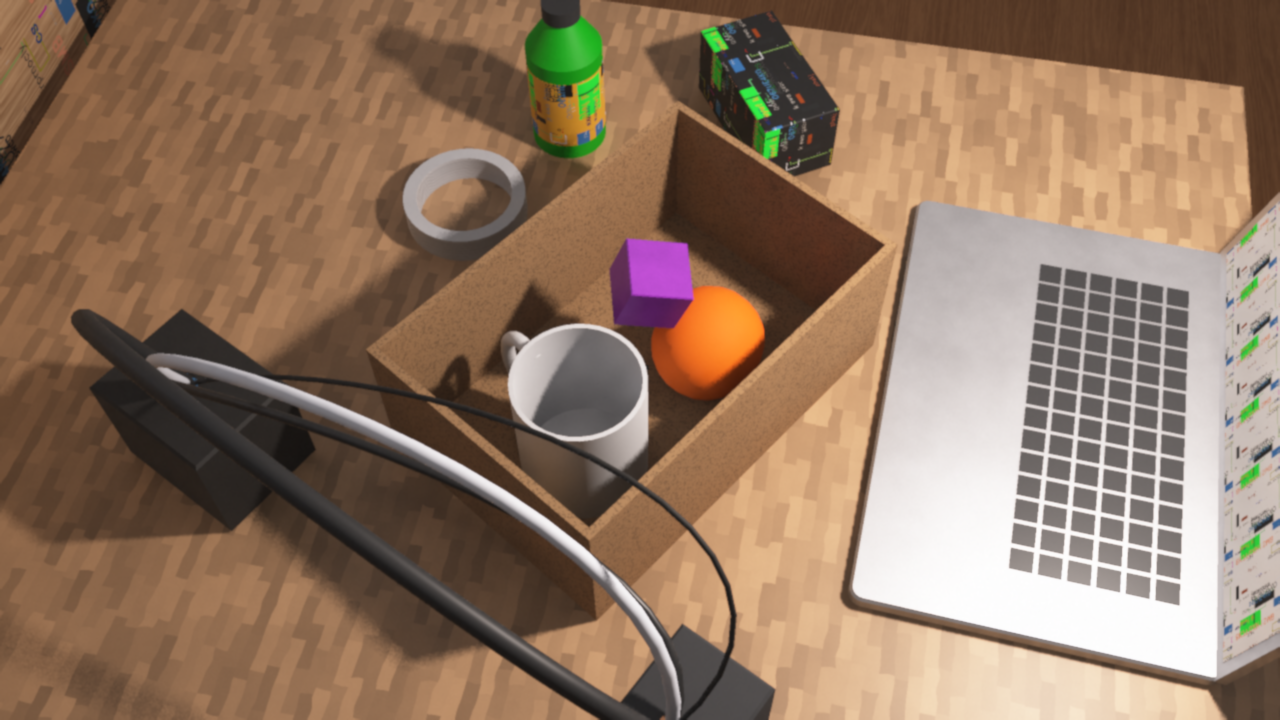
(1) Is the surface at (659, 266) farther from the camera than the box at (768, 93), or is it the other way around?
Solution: The box at (768, 93).
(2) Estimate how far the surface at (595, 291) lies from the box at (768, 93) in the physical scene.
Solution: Roughly 8.3 inches.
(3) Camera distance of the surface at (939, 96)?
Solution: Roughly 44.8 inches.
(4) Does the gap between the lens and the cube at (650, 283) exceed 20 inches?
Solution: Yes.
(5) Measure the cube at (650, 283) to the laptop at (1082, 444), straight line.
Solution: Roughly 12.9 inches.
